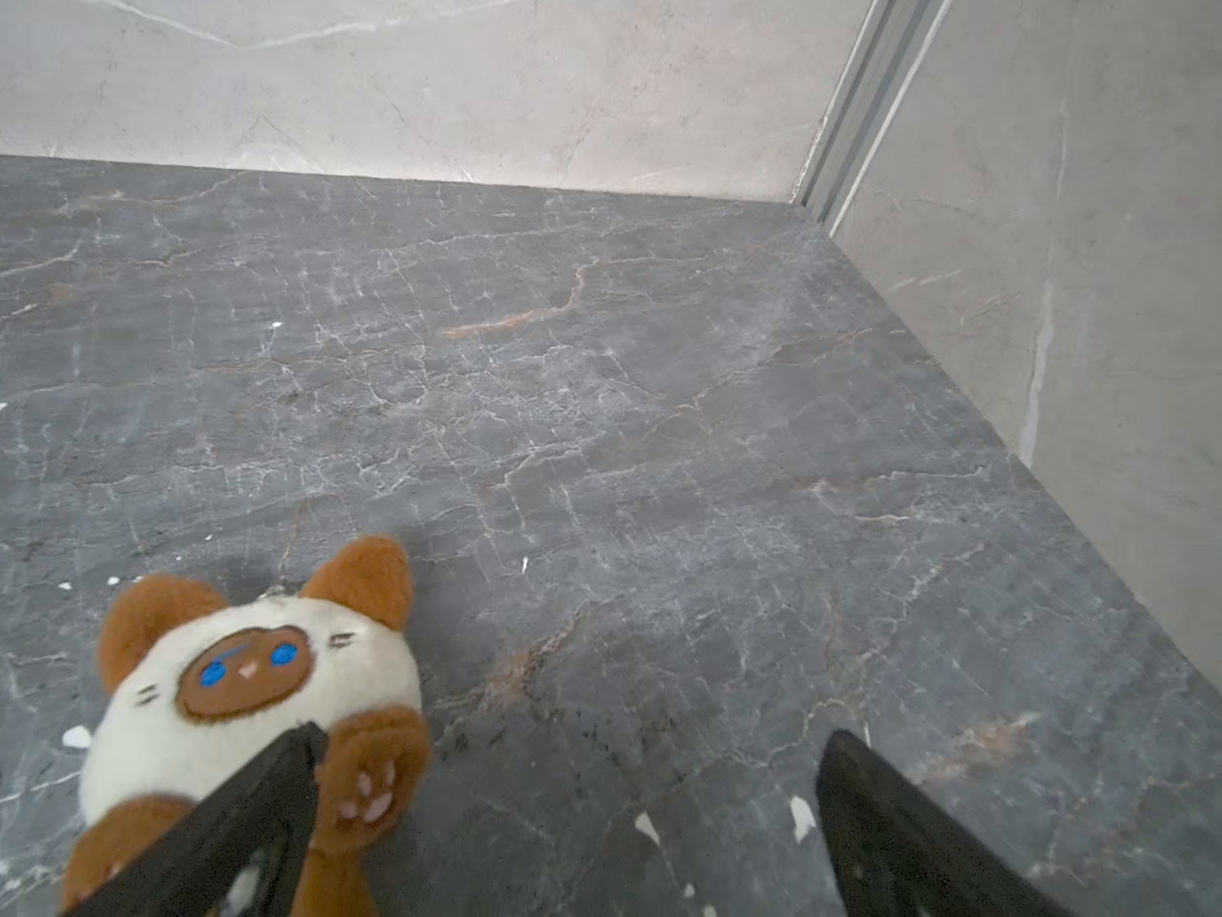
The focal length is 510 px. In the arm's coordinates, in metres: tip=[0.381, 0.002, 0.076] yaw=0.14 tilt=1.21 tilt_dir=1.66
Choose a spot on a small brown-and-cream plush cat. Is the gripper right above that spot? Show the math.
Small brown-and-cream plush cat: pixel (250, 699)
Where the gripper would land: (556, 825)
Gap right in the image ≈ -0.077 m
Gap up in the image ≈ 0.015 m
Image right, in the arm's axes = (cos(yaw), sin(yaw)) = (cos(0.14), sin(0.14)) = (0.990, 0.140)
Image up, in the arm's axes = (-sin(yaw), cos(yaw)) = (-0.140, 0.990)
Move = gap right × image right + gap up × image up = -0.077 × (0.990, 0.140) + 0.015 × (-0.140, 0.990) = (-0.078, 0.004) m
Target = tip + move = (0.381, 0.002) + (-0.078, 0.004) = (0.303, 0.006) m
Distance to move = √((-0.078)² + 0.004²) = 0.078 m
Lined up (within 0.02 m)? 0.078 ≥ 0.02, so no
